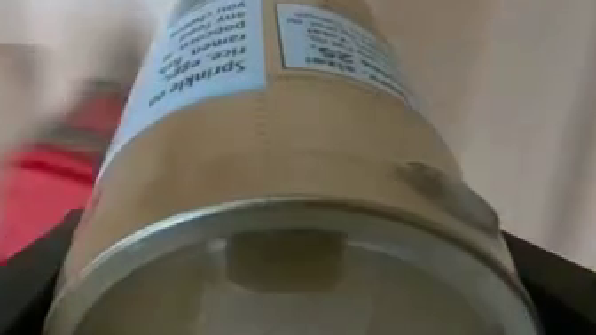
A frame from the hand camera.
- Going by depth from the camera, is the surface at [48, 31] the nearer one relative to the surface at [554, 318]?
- No.
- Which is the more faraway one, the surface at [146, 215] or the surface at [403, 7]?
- The surface at [403, 7].
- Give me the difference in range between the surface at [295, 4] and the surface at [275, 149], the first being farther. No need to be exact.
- Roughly 4 cm.
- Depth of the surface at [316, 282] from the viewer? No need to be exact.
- Roughly 7 cm.
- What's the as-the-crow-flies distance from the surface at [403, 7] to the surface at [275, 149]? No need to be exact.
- Roughly 19 cm.
